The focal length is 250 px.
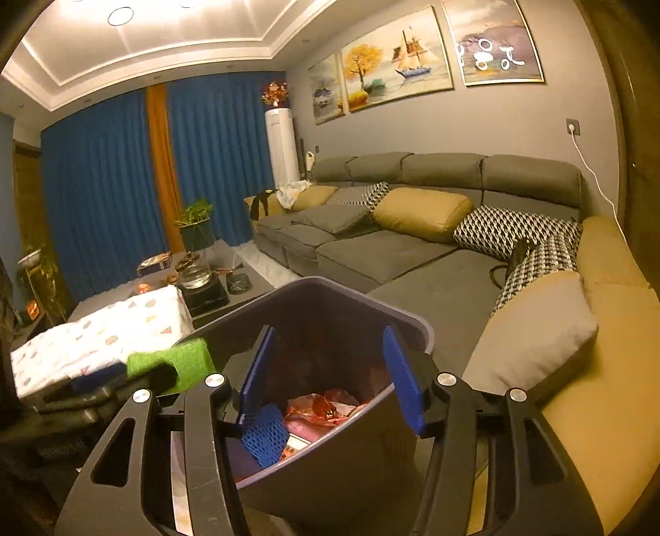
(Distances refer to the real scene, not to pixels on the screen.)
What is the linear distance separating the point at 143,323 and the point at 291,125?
10.642ft

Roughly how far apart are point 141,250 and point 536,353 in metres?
3.532

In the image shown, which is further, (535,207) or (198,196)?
(198,196)

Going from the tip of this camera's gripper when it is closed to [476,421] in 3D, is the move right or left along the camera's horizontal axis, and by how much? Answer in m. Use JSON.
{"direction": "right", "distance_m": 0.042}

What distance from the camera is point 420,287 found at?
0.937 meters

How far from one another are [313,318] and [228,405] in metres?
0.291

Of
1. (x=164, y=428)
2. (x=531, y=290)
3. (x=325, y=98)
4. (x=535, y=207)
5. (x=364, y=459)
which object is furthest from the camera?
(x=325, y=98)

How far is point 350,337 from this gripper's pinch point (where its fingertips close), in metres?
0.195

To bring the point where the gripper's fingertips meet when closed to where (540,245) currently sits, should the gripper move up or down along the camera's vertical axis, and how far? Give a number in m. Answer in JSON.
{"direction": "up", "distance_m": 0.110}

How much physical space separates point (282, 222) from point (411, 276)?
1.500m

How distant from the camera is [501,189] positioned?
1.193 metres

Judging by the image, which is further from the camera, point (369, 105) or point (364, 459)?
point (369, 105)

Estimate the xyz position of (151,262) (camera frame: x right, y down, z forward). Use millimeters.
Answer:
(-1253, -51, 1494)

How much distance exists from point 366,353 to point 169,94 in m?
3.670

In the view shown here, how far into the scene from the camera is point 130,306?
47.2 centimetres

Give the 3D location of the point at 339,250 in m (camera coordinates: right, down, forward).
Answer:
(0.061, -0.111, 1.444)

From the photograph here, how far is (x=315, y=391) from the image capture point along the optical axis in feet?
1.257

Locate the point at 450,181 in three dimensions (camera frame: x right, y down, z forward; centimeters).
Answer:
(79.7, -57.9, 145.8)

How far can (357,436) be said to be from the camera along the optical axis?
147 mm

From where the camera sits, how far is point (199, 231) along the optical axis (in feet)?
3.987

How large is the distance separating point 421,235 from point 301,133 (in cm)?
255.2

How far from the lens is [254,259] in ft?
8.854

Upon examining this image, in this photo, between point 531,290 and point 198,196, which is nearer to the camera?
point 531,290

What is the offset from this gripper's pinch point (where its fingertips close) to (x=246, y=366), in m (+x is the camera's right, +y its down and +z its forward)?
(-0.031, -0.001, -0.043)

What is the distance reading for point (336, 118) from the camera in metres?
2.467

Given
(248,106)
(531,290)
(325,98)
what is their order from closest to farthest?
(531,290), (325,98), (248,106)

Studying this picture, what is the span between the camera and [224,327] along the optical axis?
0.309 m
